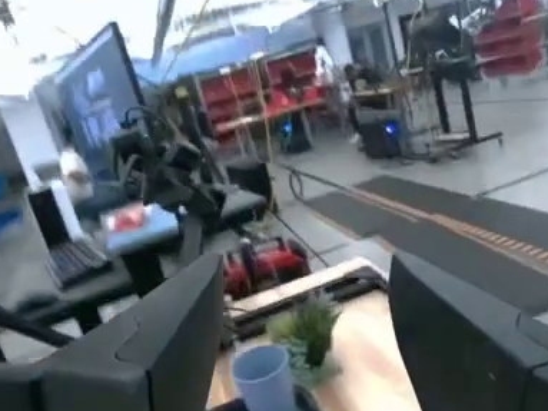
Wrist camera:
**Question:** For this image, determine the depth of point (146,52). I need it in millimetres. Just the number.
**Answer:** 4179

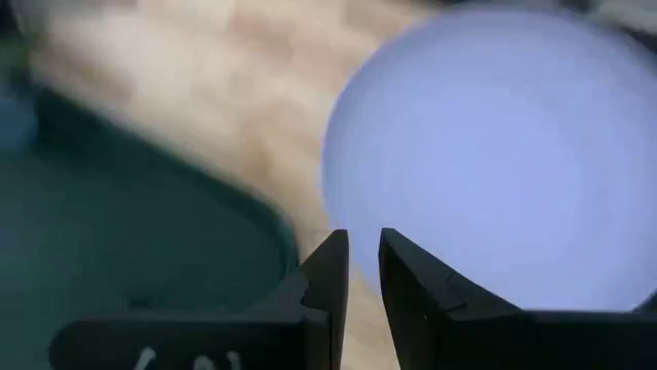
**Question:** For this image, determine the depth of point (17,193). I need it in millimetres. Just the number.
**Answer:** 373

